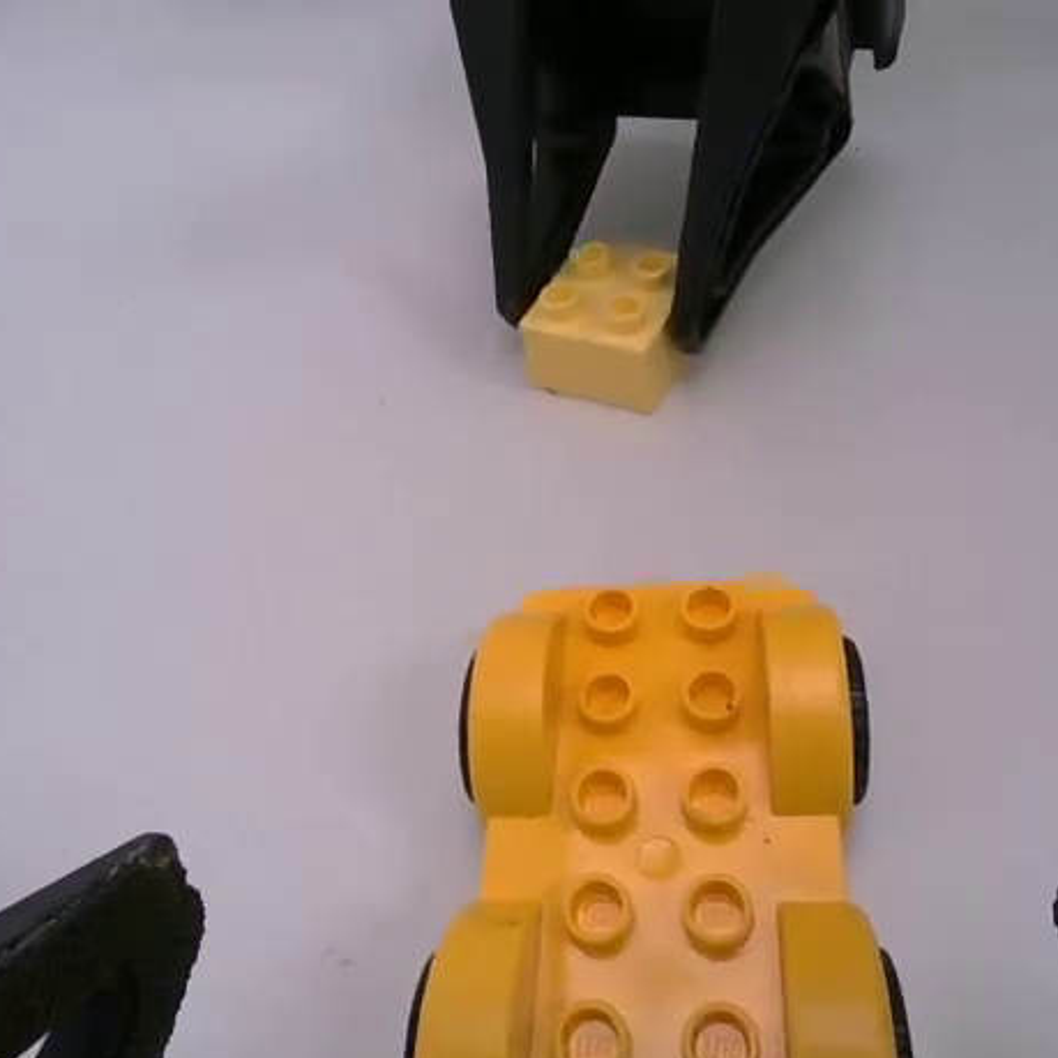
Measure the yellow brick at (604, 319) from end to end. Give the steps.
Physical span ≈ 3.8 cm
Edges: (593, 400), (615, 247)
Span in pixels = √((615 - 593)² + (400 - 247)²) = 155 px
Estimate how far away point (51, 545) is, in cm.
20.7
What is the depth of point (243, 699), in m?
0.175
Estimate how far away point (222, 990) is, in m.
0.142
